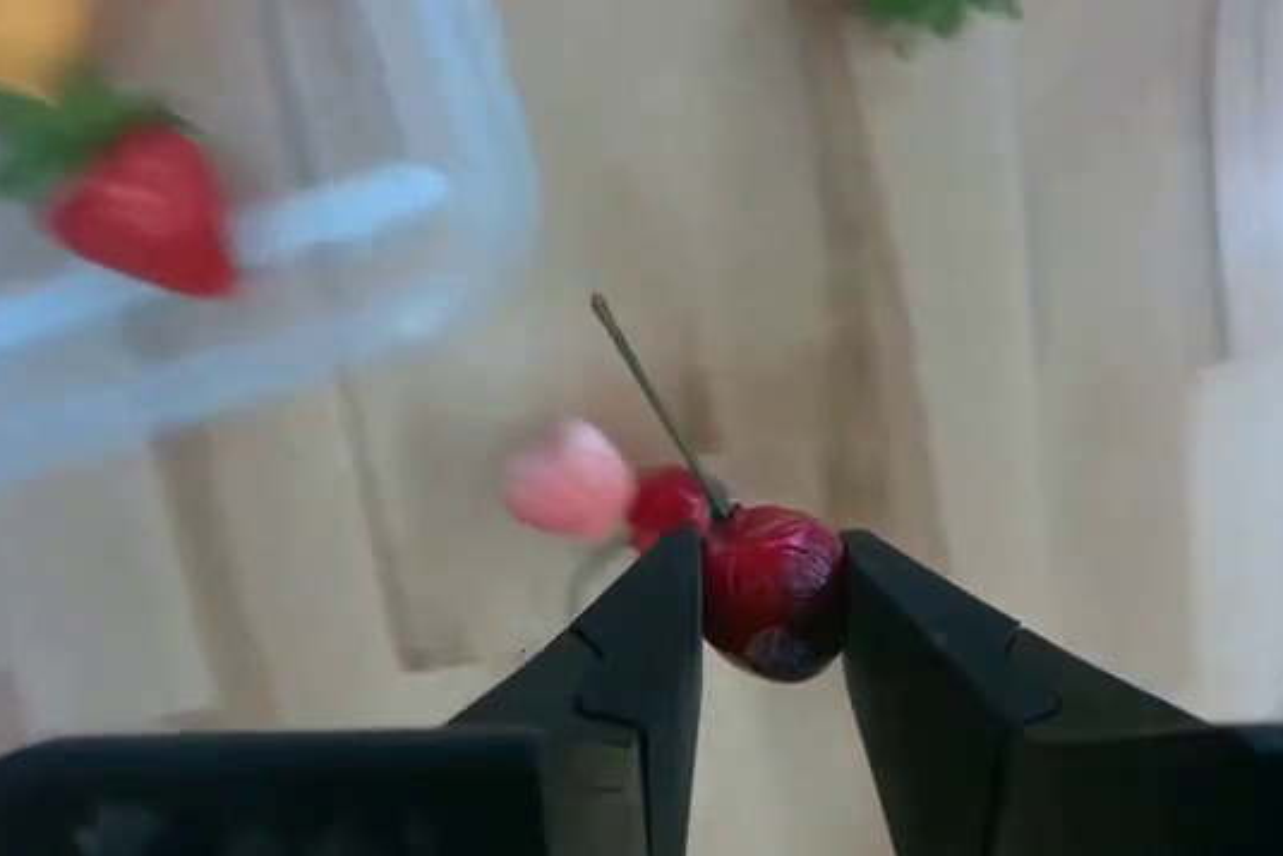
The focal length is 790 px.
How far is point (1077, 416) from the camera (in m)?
0.210
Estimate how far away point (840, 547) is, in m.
0.102
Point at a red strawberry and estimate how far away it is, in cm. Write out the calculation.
Pixel: (137, 212)
Edges: (116, 269), (213, 172)
Size in pixels = sqrt((213 - 116)**2 + (269 - 172)**2) = 137 px
Real size ~ 2.7 cm
Depth = focal length * real size / size in pixels = 790 * 2.7 / 137 = 15.6 cm
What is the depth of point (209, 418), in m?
0.180
